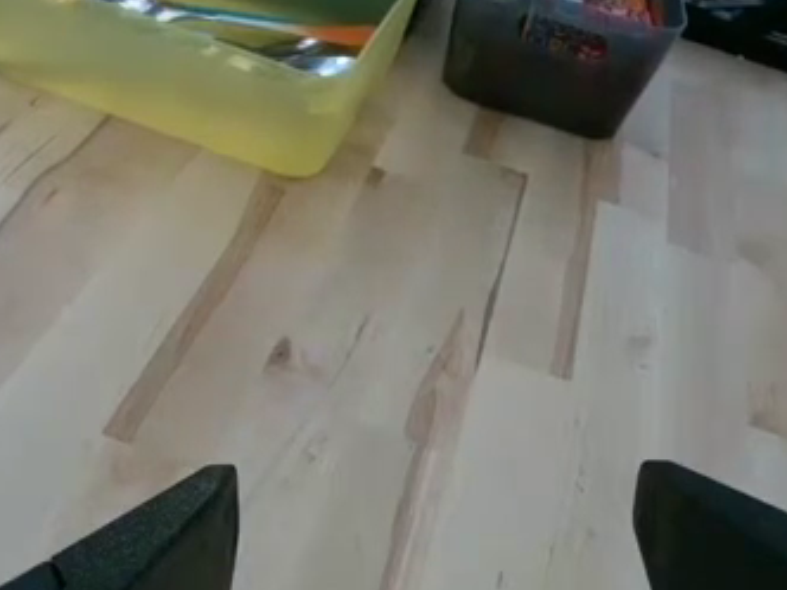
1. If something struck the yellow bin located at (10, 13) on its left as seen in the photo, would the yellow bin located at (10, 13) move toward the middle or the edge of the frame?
the middle
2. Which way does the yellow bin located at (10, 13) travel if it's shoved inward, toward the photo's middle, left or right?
right
